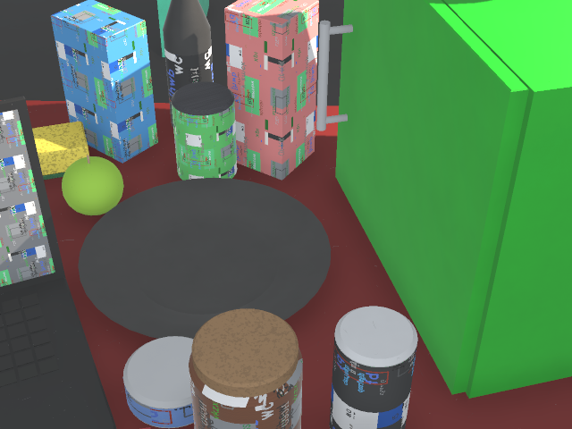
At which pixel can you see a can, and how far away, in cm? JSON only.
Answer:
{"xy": [372, 369], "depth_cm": 64.7}

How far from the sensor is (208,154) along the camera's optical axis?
0.991 metres

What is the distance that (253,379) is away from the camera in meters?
0.613

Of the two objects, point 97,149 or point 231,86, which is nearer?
point 231,86

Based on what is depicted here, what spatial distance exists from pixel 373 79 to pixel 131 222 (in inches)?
12.44

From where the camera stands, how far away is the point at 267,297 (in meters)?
0.865

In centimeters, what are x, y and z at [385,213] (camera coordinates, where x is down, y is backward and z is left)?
(-0.1, -87.5, -10.4)

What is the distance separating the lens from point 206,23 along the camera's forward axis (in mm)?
1048

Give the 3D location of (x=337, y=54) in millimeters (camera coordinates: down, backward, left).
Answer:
(-562, -2962, -181)

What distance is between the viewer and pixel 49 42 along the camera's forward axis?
3.026m

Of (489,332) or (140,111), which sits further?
(140,111)

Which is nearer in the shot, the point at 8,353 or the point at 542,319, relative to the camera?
the point at 542,319

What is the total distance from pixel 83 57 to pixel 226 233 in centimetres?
27.8

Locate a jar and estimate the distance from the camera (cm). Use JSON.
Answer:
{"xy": [246, 373], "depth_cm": 61.8}

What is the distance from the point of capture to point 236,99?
3.308ft

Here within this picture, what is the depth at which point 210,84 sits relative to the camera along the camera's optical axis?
3.294 feet

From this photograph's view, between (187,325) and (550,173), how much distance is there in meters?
0.382

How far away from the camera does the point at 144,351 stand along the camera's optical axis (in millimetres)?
767

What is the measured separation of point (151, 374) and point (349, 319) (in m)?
0.192
